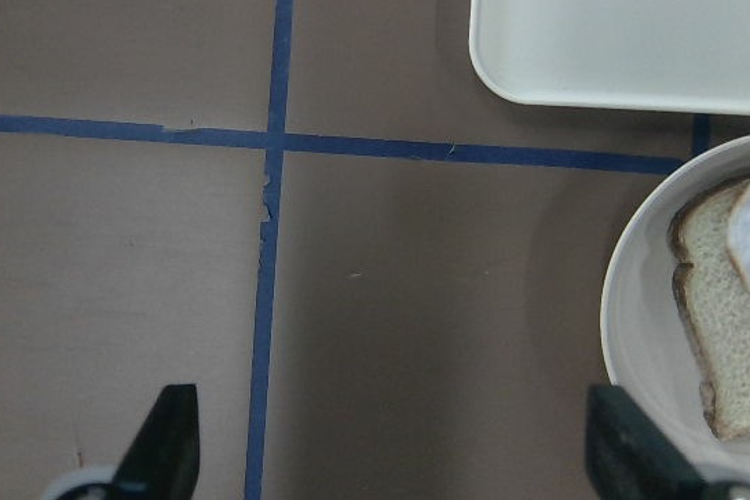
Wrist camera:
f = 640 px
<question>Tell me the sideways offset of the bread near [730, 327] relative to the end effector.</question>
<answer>Should be 199 mm right.</answer>
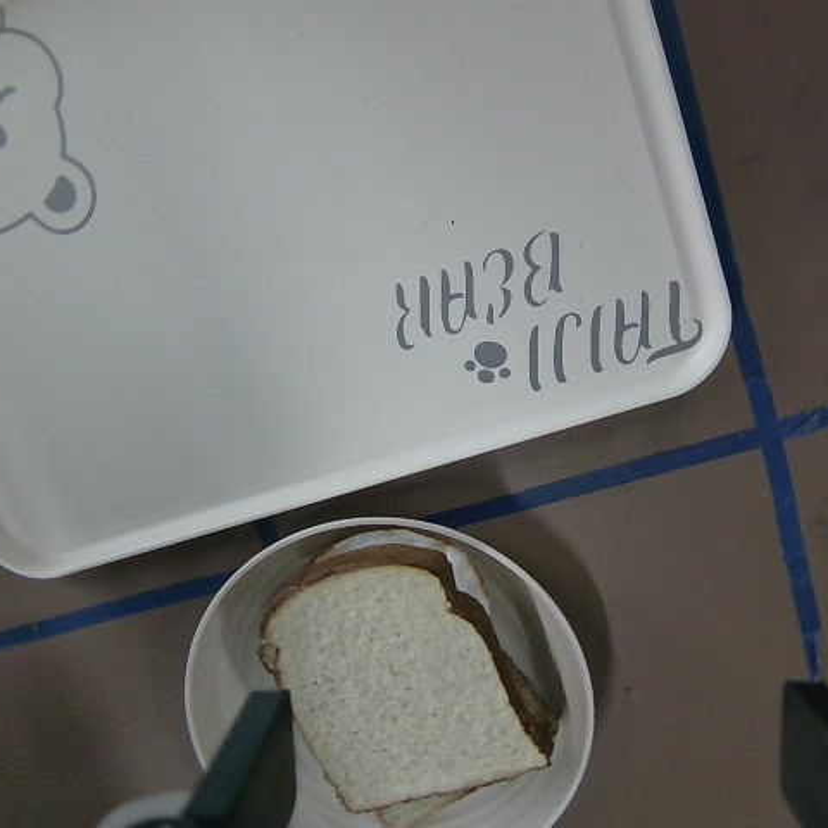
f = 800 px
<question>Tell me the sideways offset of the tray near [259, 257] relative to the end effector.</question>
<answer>Should be 110 mm left.</answer>
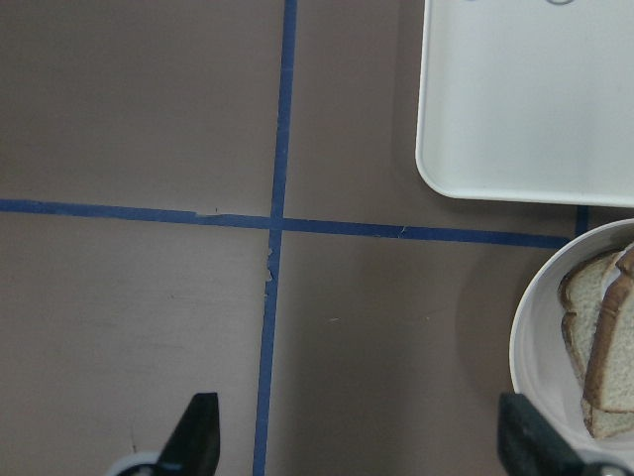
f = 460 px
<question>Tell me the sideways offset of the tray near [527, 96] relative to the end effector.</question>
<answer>Should be 146 mm right.</answer>
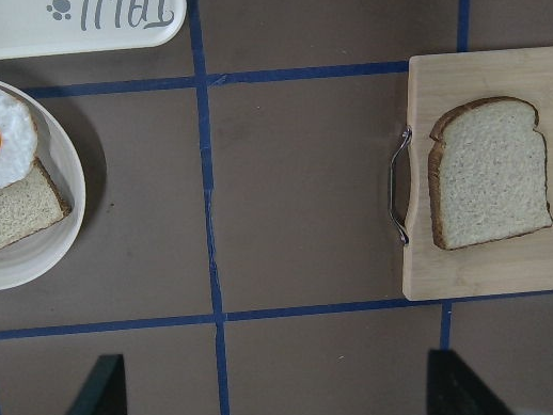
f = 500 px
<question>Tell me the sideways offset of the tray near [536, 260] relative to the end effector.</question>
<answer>Should be 286 mm right.</answer>
